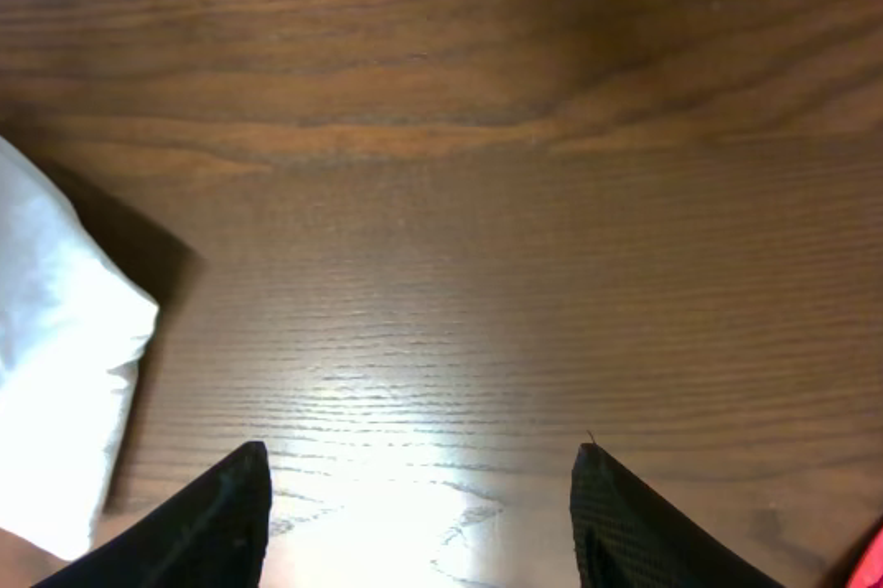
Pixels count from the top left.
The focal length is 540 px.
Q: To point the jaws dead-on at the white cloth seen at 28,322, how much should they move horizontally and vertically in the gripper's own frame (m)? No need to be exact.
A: Aligning the claw with the white cloth seen at 28,322 in the gripper frame takes 0.20 meters left and 0.06 meters down.
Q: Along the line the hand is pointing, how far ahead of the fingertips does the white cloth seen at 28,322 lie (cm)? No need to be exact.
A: The gripper's remaining advance to be level with the white cloth seen at 28,322 is 17 centimeters.
